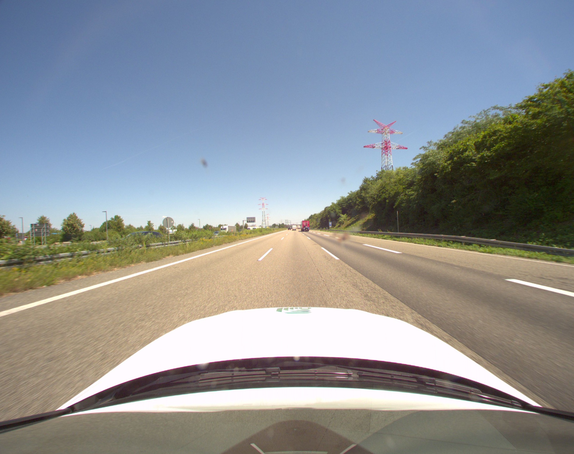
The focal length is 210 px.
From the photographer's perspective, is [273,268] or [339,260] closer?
[273,268]

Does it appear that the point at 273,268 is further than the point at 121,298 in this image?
Yes

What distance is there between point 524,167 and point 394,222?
59.4ft

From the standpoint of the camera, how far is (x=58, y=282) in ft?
20.8

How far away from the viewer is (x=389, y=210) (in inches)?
1335

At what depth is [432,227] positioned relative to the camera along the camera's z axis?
22589 mm

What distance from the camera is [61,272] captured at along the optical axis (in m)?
6.54

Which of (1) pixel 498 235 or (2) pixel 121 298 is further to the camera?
(1) pixel 498 235

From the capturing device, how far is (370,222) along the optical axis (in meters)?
45.0

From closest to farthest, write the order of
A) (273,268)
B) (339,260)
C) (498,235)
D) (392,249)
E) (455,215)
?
(273,268) → (339,260) → (392,249) → (498,235) → (455,215)

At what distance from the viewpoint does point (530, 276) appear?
5.98 metres

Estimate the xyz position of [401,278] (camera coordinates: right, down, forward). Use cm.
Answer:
(313, 148, 607)

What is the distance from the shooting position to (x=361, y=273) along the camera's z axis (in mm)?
6958

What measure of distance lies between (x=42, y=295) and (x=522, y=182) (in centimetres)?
2446

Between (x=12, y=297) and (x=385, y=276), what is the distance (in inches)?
372

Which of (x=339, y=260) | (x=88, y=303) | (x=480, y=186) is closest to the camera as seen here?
(x=88, y=303)

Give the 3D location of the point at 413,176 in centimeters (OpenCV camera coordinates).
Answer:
(1612, -640, 2825)

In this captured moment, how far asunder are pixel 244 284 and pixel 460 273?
6370 mm

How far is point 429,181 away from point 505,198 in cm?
791

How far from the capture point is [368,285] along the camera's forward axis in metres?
5.53

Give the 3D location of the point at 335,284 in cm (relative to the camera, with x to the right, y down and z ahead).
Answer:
(119, 153, 571)

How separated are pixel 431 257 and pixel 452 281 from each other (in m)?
4.52

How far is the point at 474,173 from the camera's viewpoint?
17.9m
